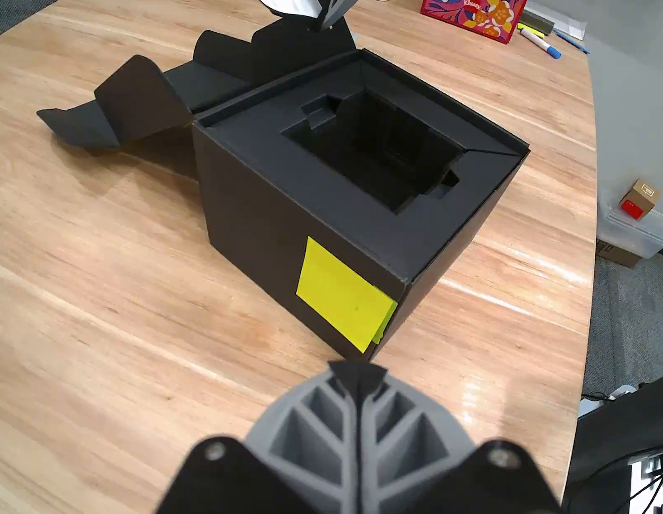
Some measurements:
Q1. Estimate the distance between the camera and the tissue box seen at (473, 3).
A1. Close to 86.5 cm.

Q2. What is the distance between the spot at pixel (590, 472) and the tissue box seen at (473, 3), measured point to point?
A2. Close to 104.7 cm.

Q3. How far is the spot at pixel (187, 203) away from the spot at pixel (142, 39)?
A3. 41.4 cm or so.

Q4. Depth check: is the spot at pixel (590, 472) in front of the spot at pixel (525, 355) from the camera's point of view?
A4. No.

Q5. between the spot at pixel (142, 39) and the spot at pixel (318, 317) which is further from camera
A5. The spot at pixel (142, 39), I'd say.

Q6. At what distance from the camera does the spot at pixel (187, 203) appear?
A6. Maybe 46.3 cm.

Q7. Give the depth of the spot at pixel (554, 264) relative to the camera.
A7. 49.0 cm.

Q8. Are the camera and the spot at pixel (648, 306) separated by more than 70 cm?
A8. Yes.

